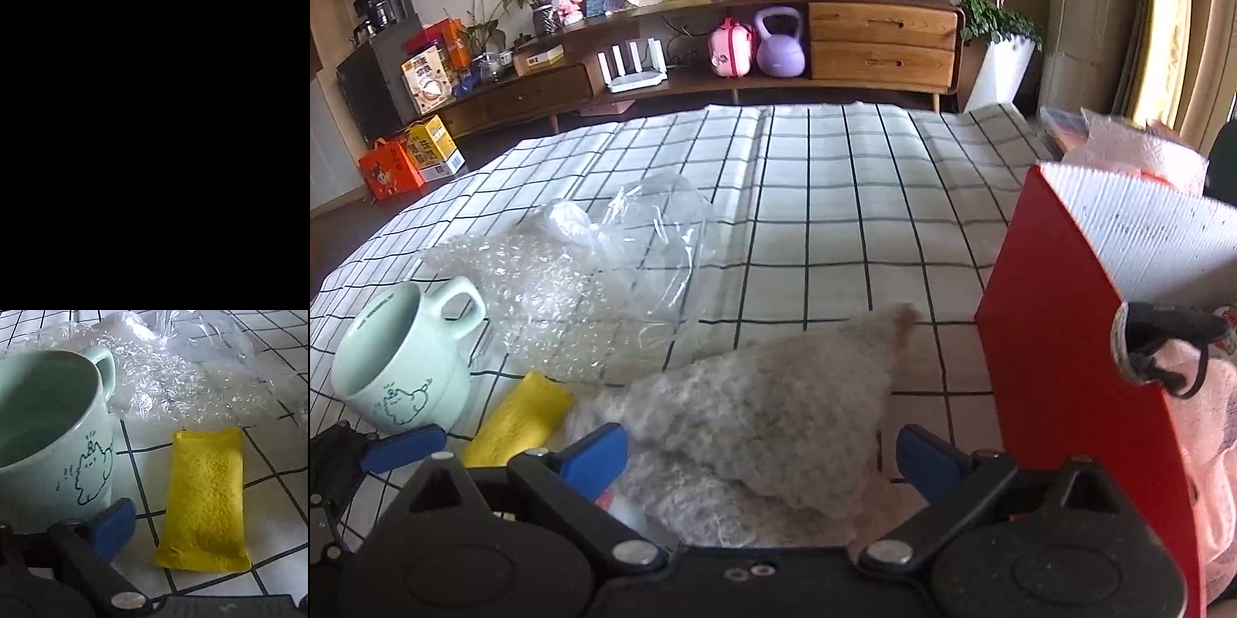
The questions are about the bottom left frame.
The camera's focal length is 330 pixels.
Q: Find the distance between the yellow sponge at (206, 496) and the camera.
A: 15.6 cm
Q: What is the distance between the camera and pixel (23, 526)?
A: 12.5 cm
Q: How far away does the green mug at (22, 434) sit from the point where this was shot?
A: 17.8 cm
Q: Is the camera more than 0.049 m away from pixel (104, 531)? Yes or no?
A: yes
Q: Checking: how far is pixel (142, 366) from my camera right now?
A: 22.9 cm
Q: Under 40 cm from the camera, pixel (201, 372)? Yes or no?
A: yes
